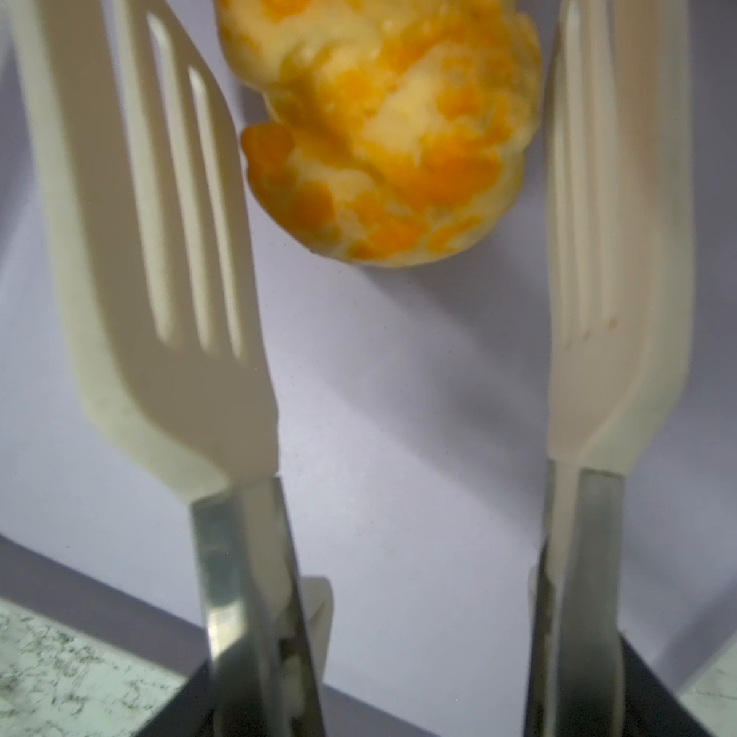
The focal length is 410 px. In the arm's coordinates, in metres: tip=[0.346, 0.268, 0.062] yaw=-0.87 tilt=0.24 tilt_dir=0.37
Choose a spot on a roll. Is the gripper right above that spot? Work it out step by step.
Roll: pixel (398, 141)
Spot straight below the gripper: (422, 483)
Gap right in the picture ~ -0.007 m
Gap up in the picture ~ 0.090 m
Picture right, in the arm's axes = (cos(yaw), sin(yaw)) = (cos(-0.87), sin(-0.87)) = (0.645, -0.764)
Picture up, in the arm's axes = (-sin(yaw), cos(yaw)) = (0.764, 0.645)
Move = gap right * picture right + gap up * picture up = -0.007 * (0.645, -0.764) + 0.090 * (0.764, 0.645) = (0.064, 0.063) m
Target = tip + move = (0.346, 0.268) + (0.064, 0.063) = (0.410, 0.331) m
Distance to move = sqrt(0.064**2 + 0.063**2) = 0.090 m
Lined up (within 0.02 m)? 0.090 >= 0.02, so no
